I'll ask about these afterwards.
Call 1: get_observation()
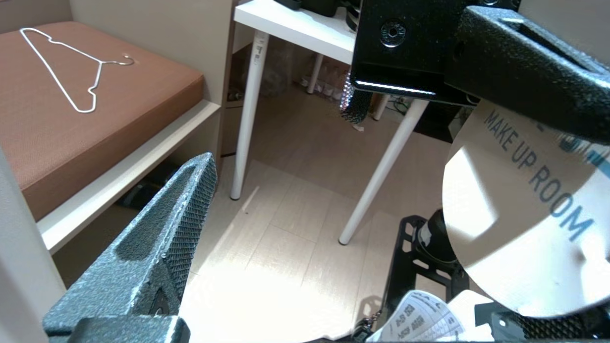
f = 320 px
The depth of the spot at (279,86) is 73.0 inches.
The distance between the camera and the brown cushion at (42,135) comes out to 23.5 inches.
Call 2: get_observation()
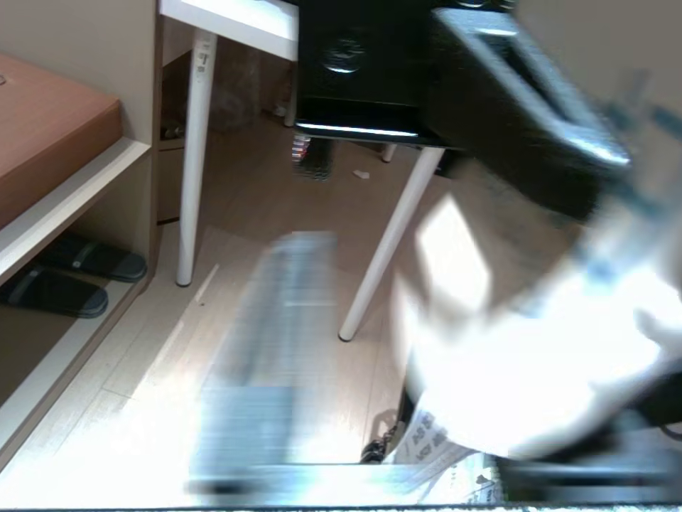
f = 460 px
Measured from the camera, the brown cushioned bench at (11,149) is 26.4 inches away.
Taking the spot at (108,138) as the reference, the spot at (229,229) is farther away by 21.9 inches.
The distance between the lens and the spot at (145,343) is 42.3 inches.
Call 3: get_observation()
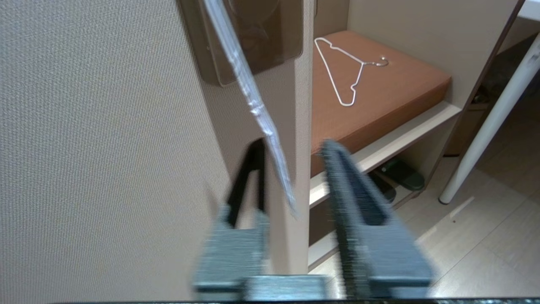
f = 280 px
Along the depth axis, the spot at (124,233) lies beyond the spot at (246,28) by 2.2 inches.
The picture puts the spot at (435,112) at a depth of 31.2 inches.
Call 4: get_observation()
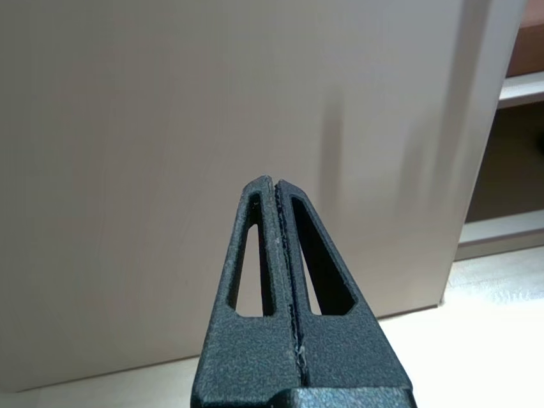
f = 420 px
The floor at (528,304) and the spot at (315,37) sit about 29.1 inches from each other.
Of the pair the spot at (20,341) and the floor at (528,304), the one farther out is the floor at (528,304).
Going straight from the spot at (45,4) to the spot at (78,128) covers 5.5 inches.
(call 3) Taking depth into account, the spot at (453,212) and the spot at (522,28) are 25.0 inches apart.
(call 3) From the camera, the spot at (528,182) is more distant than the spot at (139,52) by 36.1 inches.
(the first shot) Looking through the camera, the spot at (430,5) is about 4.4 inches away.
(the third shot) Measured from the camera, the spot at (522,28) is 26.1 inches away.
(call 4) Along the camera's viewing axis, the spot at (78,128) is 18.8 inches out.
